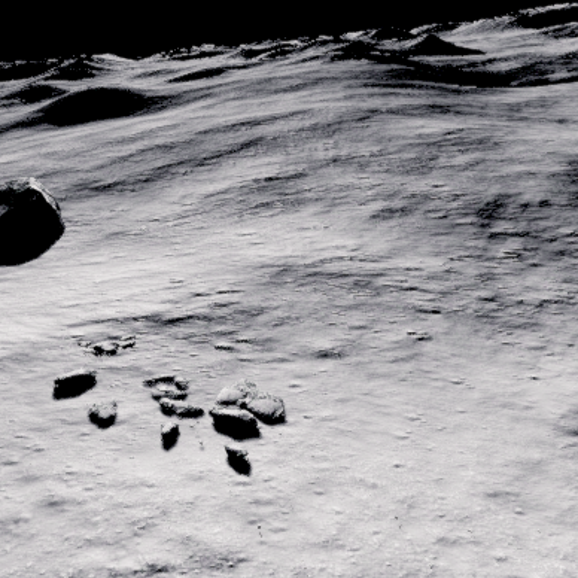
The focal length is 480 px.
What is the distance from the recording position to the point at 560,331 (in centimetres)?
2257

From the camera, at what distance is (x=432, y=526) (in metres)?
11.1

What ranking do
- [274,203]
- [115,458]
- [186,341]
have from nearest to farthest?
[115,458], [186,341], [274,203]

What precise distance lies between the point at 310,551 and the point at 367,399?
677 cm

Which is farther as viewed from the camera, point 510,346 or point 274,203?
point 274,203

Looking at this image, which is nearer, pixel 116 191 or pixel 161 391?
pixel 161 391

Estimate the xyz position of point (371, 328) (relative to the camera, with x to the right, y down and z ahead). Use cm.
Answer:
(346, 158, 2152)

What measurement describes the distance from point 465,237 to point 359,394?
2138 centimetres

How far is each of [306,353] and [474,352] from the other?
6640mm

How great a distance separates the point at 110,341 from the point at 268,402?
7966mm

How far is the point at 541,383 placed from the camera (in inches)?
714

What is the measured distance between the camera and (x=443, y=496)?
12136 millimetres

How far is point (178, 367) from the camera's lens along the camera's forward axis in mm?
17639

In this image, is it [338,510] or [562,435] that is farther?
[562,435]

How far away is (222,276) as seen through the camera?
27.1 meters

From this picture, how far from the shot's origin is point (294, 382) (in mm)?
17142

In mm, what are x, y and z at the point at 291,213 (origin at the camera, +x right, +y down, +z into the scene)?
(33, -6728, 41345)

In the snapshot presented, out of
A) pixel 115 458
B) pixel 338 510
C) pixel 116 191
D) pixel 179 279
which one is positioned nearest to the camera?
pixel 338 510

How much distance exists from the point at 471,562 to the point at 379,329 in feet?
38.2

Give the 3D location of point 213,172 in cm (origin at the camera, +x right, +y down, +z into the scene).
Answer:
(-998, -1541, 6014)

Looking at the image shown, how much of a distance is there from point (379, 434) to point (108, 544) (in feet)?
25.6

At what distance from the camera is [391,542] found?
10.5m

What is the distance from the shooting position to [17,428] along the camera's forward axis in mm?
13051
